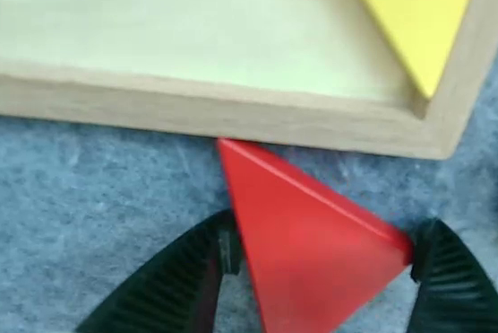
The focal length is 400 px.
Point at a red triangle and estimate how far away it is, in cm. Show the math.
Pixel: (323, 256)
Edges: (245, 252), (377, 218)
Span in the image = √((377 - 245)² + (252 - 218)²) = 136 px
Actual span ≈ 3.7 cm
Depth = focal length · actual span / span in the image = 400 · 3.7 / 136 = 10.9 cm
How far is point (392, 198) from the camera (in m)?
0.11
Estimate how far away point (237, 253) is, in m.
0.11
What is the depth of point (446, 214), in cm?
11.7
